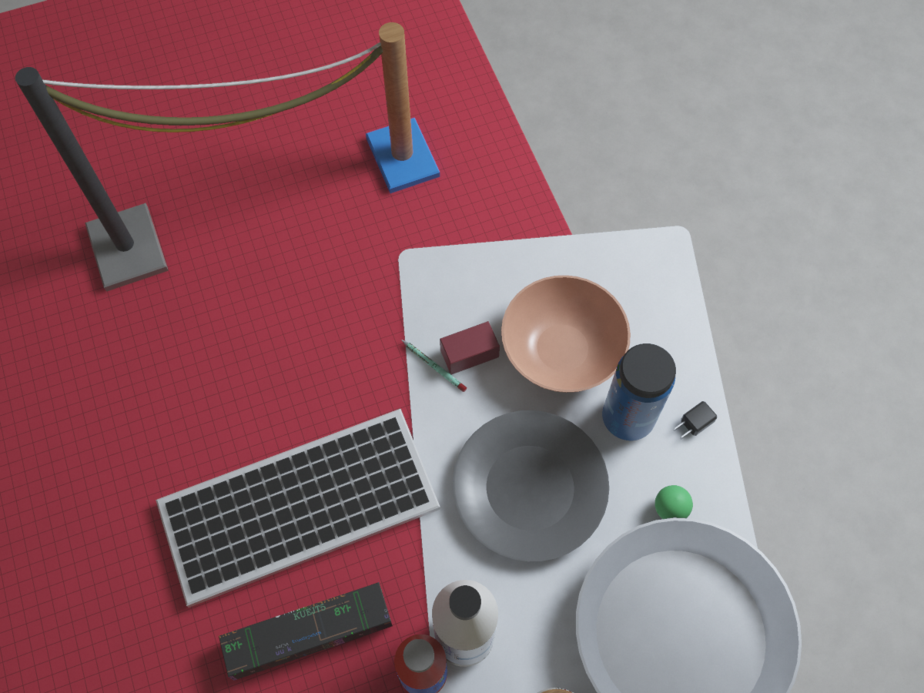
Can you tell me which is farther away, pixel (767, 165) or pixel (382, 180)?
pixel (767, 165)
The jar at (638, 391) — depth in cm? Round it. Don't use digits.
one hundred twelve centimetres
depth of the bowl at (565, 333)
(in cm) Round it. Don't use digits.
one hundred thirty-one centimetres
